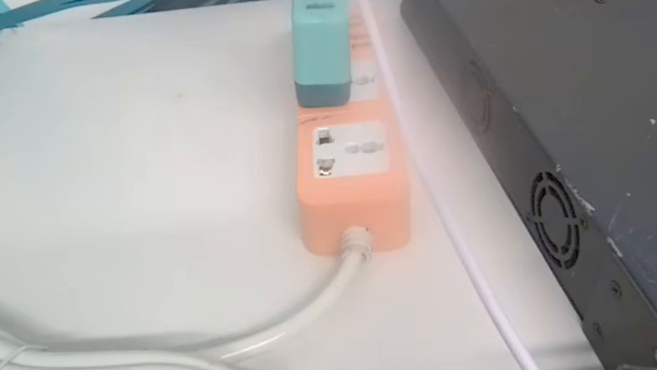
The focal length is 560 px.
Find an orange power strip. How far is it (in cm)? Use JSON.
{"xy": [348, 139], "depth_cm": 25.7}
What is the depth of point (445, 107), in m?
0.317
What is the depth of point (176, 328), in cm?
23.0
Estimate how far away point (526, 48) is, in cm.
27.1
